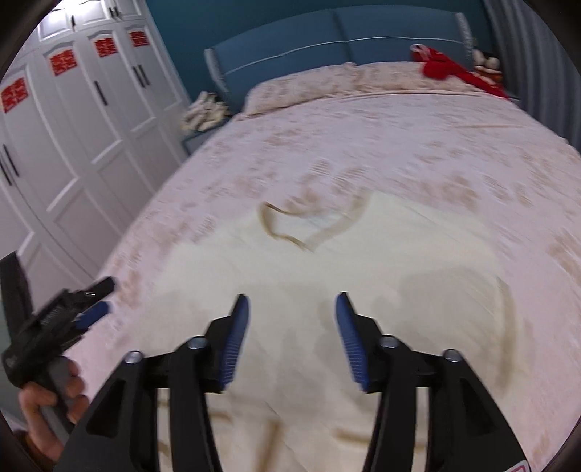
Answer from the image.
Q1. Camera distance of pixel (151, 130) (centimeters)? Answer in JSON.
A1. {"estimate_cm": 126}

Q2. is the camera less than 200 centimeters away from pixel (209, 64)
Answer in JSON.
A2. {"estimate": true}

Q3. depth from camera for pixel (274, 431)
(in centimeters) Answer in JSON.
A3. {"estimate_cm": 16}

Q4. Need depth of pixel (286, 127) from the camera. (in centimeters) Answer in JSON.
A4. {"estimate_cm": 78}

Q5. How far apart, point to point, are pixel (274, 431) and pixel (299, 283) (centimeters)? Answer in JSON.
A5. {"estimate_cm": 18}

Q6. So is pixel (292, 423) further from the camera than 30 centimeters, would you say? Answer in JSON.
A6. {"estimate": false}

